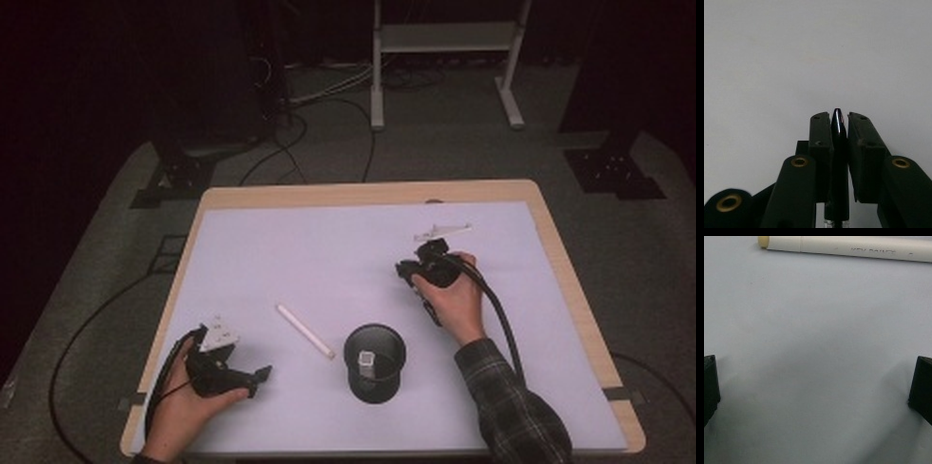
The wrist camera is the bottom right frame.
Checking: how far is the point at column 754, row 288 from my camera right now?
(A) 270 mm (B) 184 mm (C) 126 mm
(C) 126 mm

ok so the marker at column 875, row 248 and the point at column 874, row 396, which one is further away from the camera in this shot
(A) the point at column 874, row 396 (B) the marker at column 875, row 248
(B) the marker at column 875, row 248

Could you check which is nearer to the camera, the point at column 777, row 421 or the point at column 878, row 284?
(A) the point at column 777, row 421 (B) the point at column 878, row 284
(A) the point at column 777, row 421

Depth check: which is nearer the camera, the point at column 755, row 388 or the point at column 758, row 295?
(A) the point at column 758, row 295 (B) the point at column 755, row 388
(B) the point at column 755, row 388

